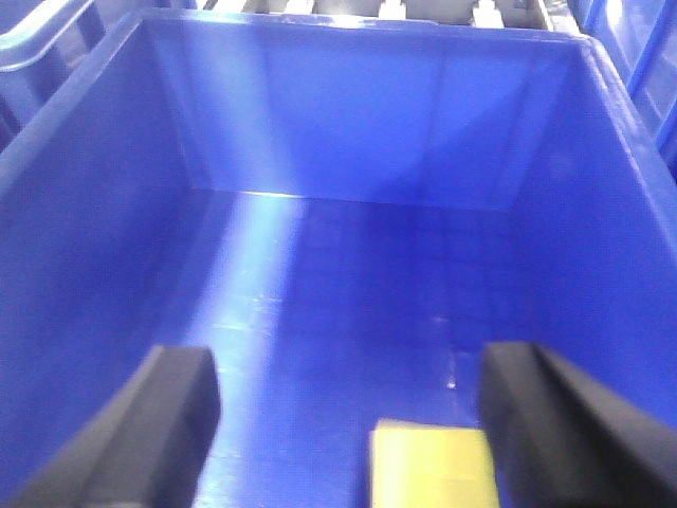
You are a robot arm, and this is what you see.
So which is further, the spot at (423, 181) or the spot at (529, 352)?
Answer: spot at (423, 181)
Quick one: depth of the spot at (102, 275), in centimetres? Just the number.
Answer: 35.1
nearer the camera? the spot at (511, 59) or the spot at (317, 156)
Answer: spot at (511, 59)
